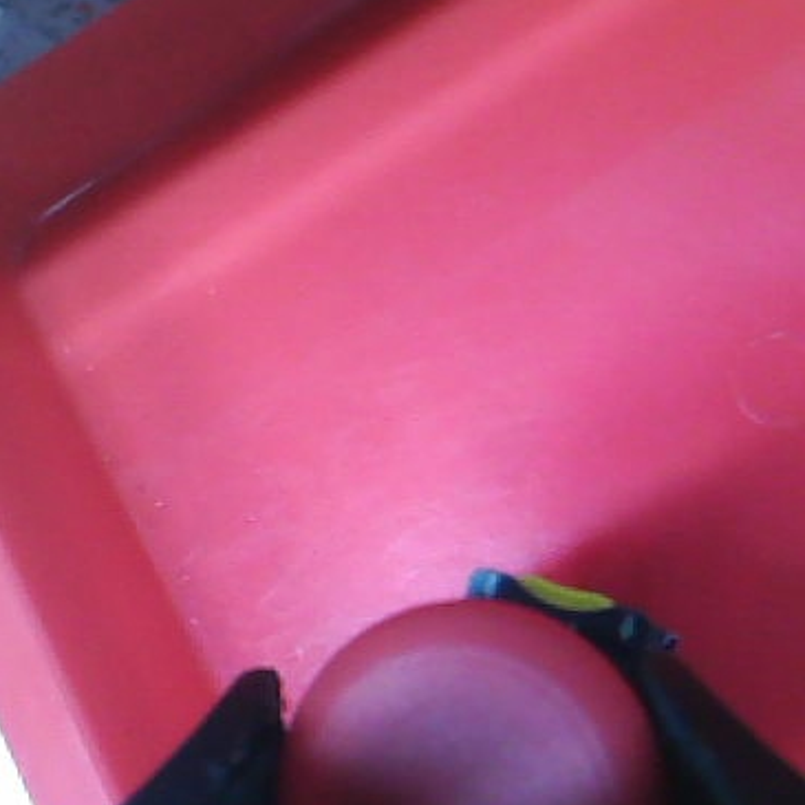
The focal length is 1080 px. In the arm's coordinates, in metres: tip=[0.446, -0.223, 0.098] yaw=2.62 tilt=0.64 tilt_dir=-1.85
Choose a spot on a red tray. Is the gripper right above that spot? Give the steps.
Red tray: at (706, 283)
Where the gripper would land: (475, 748)
Error right in the picture ≈ 0.032 m
Error up in the picture ≈ 0.079 m
Picture right, in the arm's axes = (cos(yaw), sin(yaw)) = (cos(2.62), sin(2.62)) = (-0.867, 0.498)
Picture up, in the arm's axes = (-sin(yaw), cos(yaw)) = (-0.498, -0.867)
Move = error right × picture right + error up × picture up = 0.032 × (-0.867, 0.498) + 0.079 × (-0.498, -0.867) = (-0.067, -0.053) m
Target = tip + move = (0.446, -0.223) + (-0.067, -0.053) = (0.379, -0.276) m
Distance to move = √((-0.067)² + (-0.053)²) = 0.085 m
Lined up (within 0.02 m)? 0.085 ≥ 0.02, so no
